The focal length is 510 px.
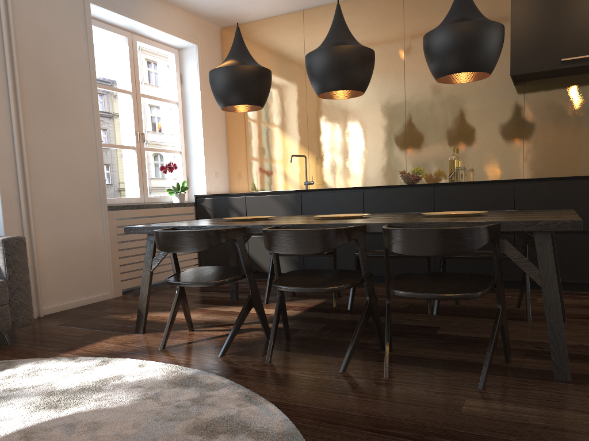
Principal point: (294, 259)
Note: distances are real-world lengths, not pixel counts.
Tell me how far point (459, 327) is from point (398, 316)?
1.47 ft

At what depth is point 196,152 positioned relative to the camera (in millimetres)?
5651

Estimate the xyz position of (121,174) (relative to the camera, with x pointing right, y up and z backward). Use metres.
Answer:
(-19.27, 9.39, -56.51)

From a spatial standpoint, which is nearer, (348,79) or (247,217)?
(348,79)

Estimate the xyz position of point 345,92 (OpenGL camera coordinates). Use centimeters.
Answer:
(32, 104, -318)

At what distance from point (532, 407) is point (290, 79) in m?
4.53

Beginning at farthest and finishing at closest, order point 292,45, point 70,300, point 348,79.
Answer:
point 292,45 → point 70,300 → point 348,79

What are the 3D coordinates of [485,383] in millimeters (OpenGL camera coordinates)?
(794, -518, -2111)

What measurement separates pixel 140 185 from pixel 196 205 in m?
0.64

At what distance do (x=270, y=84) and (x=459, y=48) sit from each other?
1.24 meters

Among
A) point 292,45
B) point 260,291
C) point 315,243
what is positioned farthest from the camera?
point 292,45

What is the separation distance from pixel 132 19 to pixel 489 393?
14.4ft

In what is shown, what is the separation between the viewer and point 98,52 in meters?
20.7

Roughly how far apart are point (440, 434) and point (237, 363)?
1.15 meters

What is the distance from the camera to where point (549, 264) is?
217cm

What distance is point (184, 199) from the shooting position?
225 inches

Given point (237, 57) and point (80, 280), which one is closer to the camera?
point (237, 57)

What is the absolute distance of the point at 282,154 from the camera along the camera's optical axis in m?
5.70

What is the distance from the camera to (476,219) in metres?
2.40

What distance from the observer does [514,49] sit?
411 cm

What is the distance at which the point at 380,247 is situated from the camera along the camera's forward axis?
459cm

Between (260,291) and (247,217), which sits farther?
(260,291)

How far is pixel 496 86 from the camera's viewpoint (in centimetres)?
463
